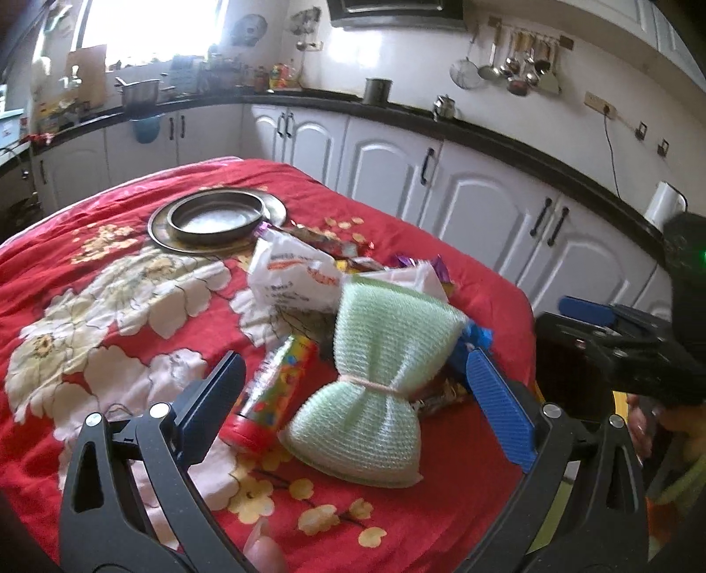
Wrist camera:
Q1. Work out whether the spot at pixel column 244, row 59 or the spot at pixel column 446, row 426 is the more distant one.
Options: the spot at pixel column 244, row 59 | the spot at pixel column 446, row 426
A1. the spot at pixel column 244, row 59

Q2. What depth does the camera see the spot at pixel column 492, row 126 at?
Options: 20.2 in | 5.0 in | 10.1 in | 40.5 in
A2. 40.5 in

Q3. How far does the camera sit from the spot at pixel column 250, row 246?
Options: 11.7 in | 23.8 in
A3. 11.7 in

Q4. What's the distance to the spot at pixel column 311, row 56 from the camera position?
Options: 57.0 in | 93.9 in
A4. 57.0 in

